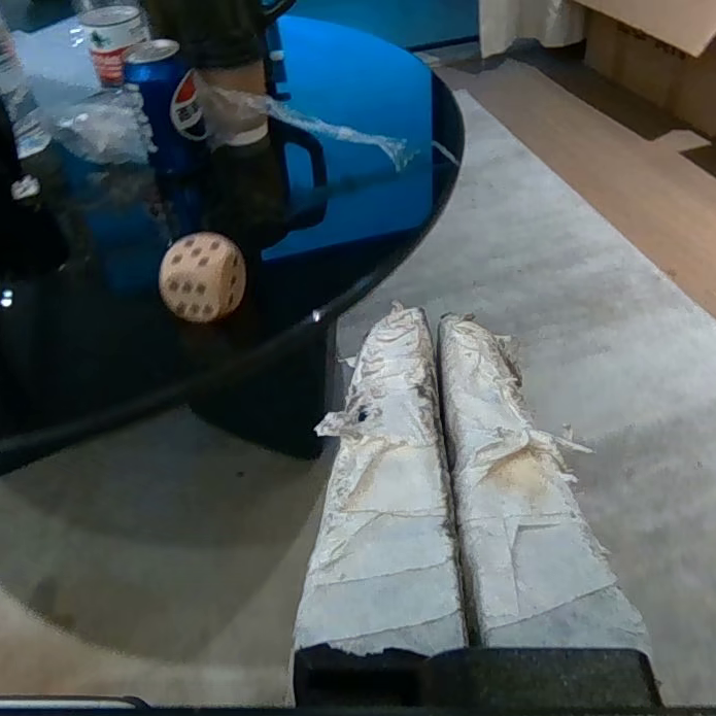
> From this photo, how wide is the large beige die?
about 6.4 centimeters
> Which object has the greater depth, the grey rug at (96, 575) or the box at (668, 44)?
the box
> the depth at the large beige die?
about 49.6 centimeters
